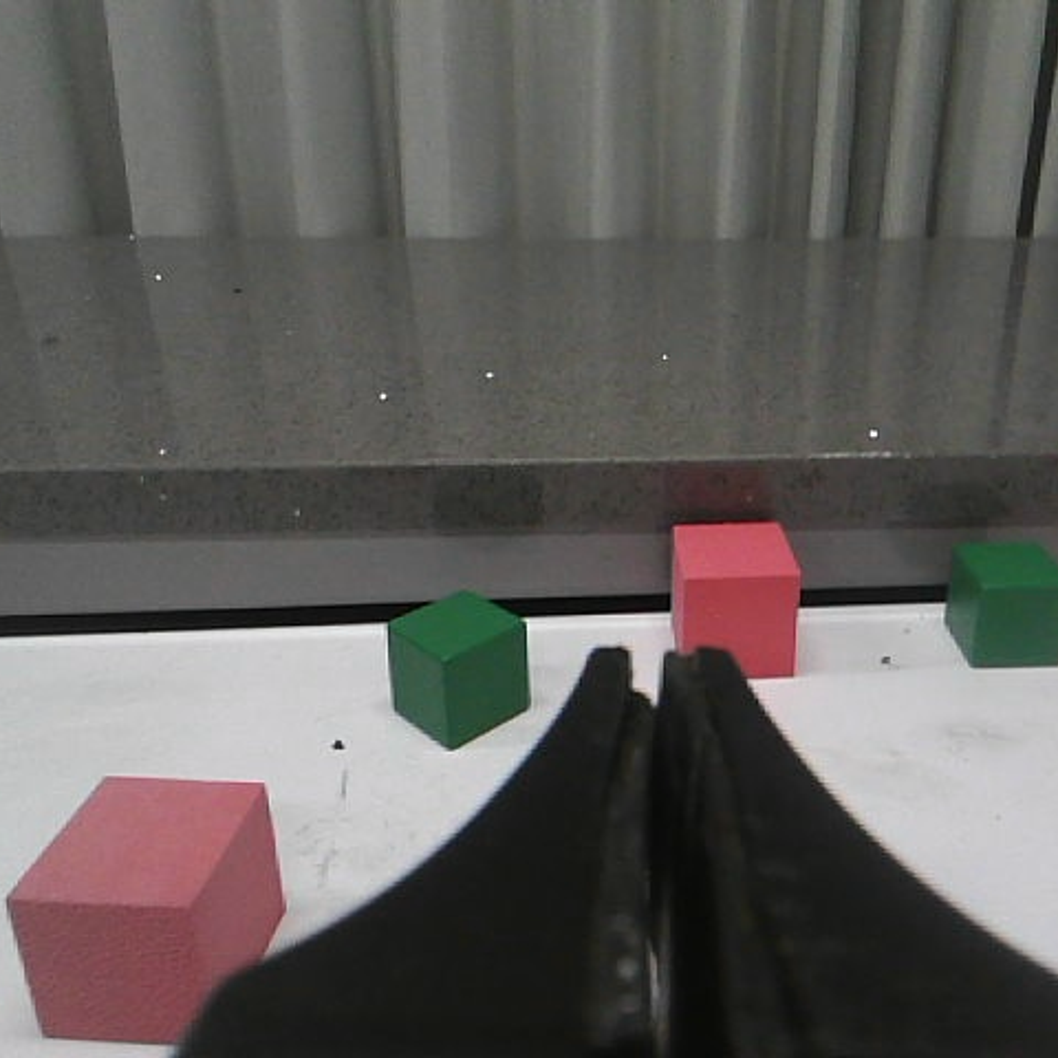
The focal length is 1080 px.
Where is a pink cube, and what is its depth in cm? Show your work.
Position in the image: (153, 898)
Edge pixels: (9, 910), (283, 910)
Size in the image = 283 − 9 = 274 px
True size ≈ 9.1 cm
Distance = focal length × true size / size in the image = 1080 × 9.1 / 274 = 35.9 cm
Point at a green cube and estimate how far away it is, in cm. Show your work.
Position in the image: (457, 651)
Edge pixels: (392, 696), (526, 639)
Size in the image = √((526 − 392)² + (696 − 639)²) = 146 px
True size ≈ 7.0 cm
Distance = focal length × true size / size in the image = 1080 × 7.0 / 146 = 51.8 cm
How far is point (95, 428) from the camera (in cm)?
60.7
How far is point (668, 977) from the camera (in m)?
0.10
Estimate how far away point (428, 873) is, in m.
0.07
